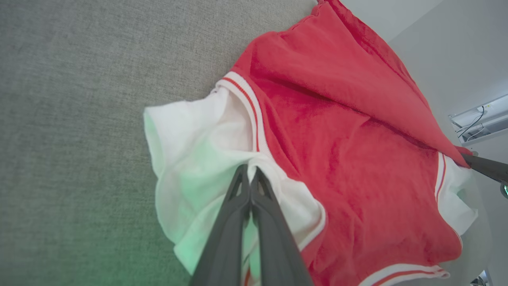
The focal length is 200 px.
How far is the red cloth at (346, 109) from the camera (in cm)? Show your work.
Physical span ≈ 26.1 cm
Edges: (310, 15), (405, 263)
Span in pixels = √((405 - 310)² + (263 - 15)²) = 266 px
Depth = focal length × physical span / span in pixels = 200 × 26.1 / 266 = 19.6 cm
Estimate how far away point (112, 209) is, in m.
0.092
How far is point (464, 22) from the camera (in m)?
0.625
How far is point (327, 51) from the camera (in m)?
0.199
